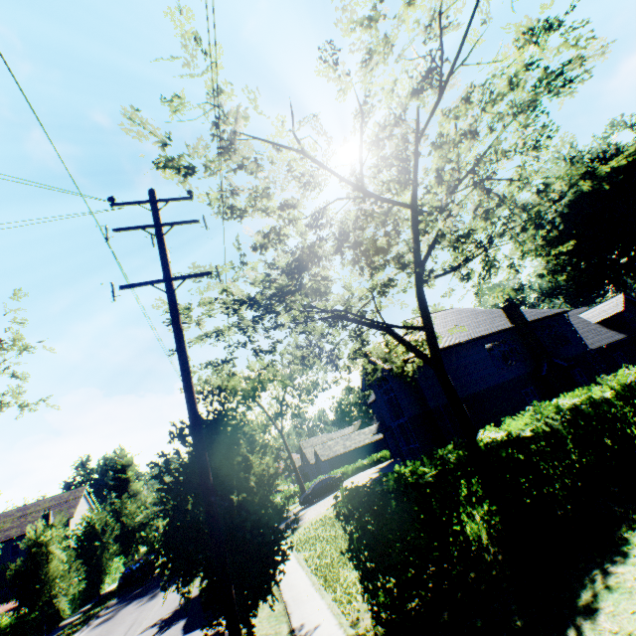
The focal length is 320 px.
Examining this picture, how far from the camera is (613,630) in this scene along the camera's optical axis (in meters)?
5.21

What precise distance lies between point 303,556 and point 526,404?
16.9 meters

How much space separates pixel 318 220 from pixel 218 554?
821cm

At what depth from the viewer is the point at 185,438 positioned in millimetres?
8625

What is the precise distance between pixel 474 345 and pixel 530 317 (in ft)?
21.2

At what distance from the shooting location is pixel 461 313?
93.9 ft

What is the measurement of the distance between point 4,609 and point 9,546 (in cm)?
1590

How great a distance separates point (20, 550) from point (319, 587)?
2269 inches

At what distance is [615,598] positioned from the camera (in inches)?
223

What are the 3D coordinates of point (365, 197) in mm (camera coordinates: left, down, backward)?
(-1370, -3503, -9227)

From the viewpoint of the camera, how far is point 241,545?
24.1 feet

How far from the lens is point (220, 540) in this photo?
18.1 feet

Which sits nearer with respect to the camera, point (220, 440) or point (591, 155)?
point (220, 440)

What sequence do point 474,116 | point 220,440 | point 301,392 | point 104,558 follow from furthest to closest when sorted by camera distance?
point 301,392 → point 104,558 → point 474,116 → point 220,440

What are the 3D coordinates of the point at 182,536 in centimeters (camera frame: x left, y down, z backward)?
(306, 492, -717)

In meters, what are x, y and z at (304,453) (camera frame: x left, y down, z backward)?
(2.60, 26.31, -61.69)

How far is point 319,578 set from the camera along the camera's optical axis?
1260cm

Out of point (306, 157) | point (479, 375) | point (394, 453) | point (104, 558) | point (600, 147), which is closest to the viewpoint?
point (306, 157)

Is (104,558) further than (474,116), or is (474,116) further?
(104,558)

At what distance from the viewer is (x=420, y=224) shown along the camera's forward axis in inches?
420

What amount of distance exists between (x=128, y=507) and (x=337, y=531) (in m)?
24.3

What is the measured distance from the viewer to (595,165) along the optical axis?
48.9m

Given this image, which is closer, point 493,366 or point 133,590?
point 493,366
